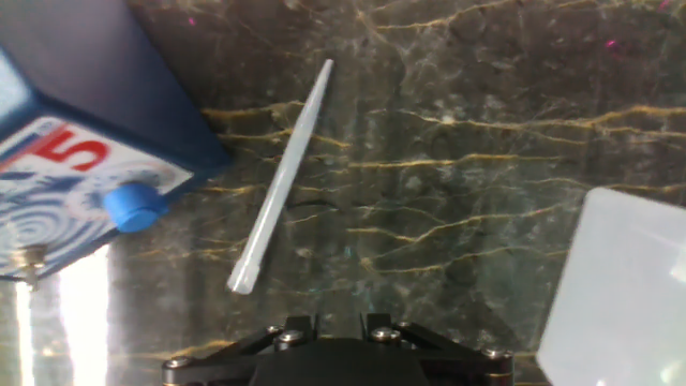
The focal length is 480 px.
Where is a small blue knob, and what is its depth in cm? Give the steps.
Position in the image: (134, 203)
Edges: (124, 185), (147, 226)
Size in pixels = sqrt((147 - 124)^2 + (226 - 185)^2) = 47 px
Physical size ≈ 2.2 cm
Depth = focal length * physical size / size in pixels = 480 * 2.2 / 47 = 22.5 cm
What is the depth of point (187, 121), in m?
0.259
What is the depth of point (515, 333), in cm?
31.1
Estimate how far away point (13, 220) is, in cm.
20.4
